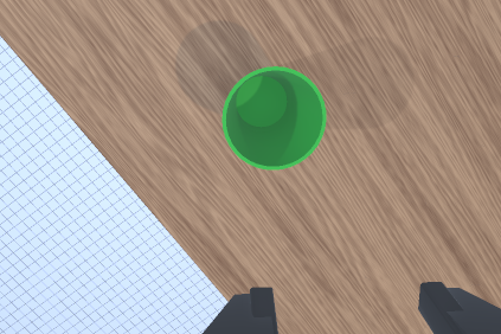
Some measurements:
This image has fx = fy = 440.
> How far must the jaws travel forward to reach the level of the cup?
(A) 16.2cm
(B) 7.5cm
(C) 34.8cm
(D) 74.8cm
(C) 34.8cm
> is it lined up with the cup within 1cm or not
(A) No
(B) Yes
(A) No
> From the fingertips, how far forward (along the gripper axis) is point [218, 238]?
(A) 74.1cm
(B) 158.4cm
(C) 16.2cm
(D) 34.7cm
(D) 34.7cm
